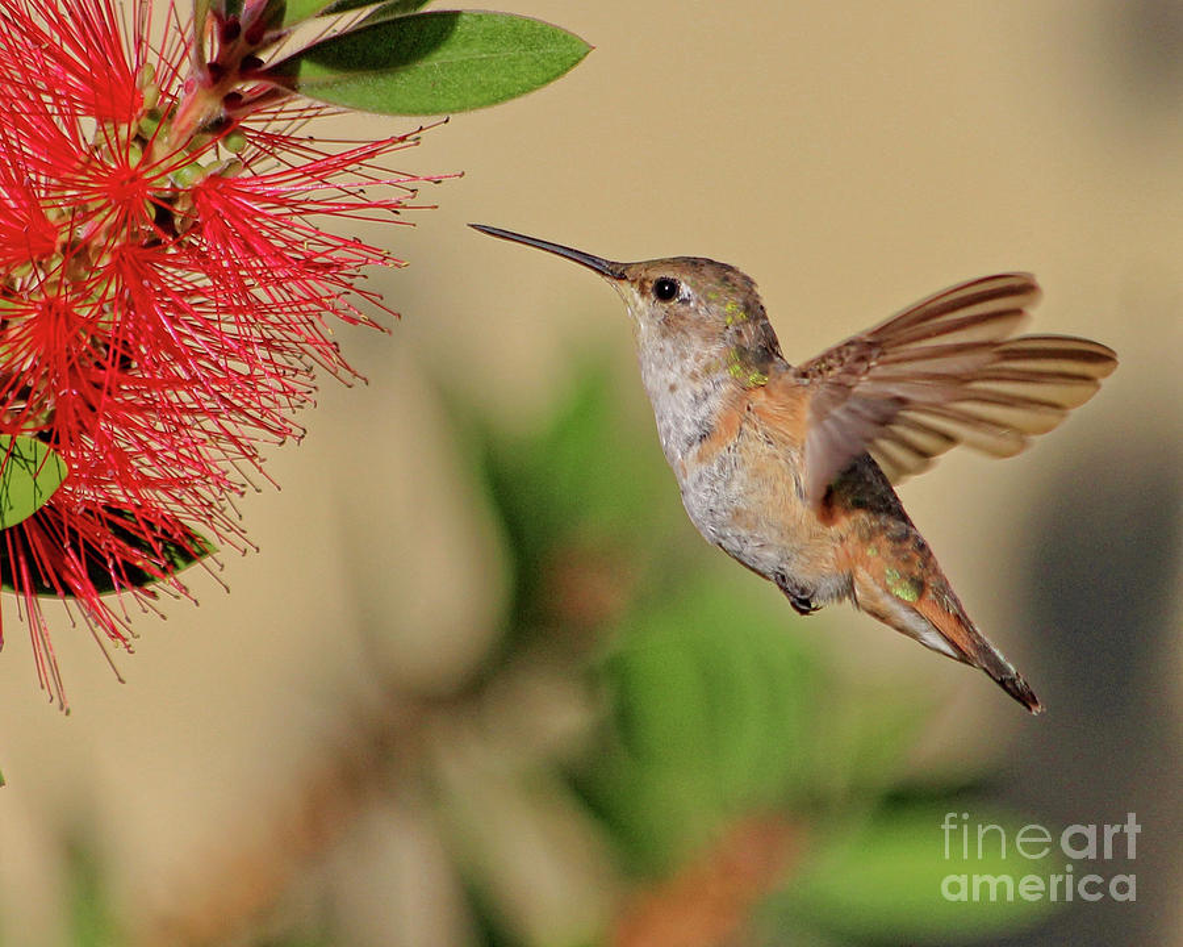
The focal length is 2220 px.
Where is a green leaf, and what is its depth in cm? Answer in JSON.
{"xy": [431, 62], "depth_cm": 24.6}
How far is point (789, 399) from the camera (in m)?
0.326
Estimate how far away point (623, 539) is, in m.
0.366
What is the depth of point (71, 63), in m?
0.268
